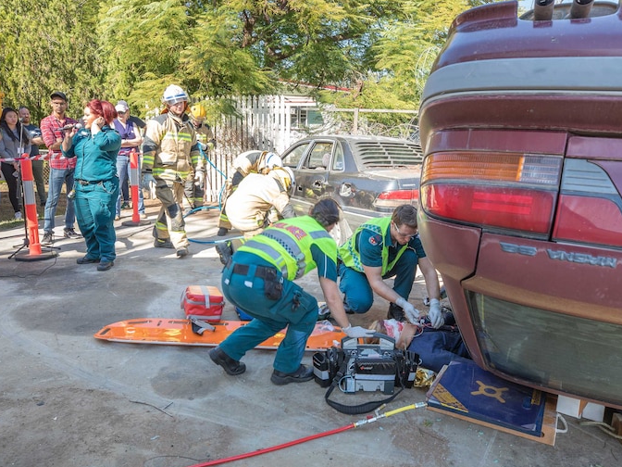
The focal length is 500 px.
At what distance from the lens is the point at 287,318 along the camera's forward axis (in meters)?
2.95

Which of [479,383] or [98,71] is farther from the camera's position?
[98,71]

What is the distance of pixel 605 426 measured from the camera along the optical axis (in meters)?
2.59

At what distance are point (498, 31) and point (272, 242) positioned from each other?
1.65m

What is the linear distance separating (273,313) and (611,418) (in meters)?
1.86

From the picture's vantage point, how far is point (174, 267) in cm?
564

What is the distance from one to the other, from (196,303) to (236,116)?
7.75m

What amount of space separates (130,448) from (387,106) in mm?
9008

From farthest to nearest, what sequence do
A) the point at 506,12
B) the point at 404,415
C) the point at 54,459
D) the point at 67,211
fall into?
the point at 67,211 → the point at 404,415 → the point at 54,459 → the point at 506,12

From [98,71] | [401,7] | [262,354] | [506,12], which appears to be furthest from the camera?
[98,71]

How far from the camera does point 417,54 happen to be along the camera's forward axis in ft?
33.7

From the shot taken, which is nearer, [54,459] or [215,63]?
[54,459]

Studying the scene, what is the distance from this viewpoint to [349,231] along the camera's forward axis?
20.1ft

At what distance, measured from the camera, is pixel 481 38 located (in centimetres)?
172

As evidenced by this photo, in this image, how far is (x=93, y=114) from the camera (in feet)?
17.2

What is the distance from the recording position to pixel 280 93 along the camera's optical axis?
1165 centimetres

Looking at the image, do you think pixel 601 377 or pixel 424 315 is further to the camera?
pixel 424 315

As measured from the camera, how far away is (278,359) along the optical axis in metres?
3.06

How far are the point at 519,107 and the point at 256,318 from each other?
2.03 m

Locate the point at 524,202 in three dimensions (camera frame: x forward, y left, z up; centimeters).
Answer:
(158, -67, 10)

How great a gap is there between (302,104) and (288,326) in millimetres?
9712

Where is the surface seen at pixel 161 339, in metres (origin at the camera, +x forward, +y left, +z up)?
(3.53, 1.05, -0.74)

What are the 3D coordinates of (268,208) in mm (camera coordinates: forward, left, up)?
(4714, 395, 238)
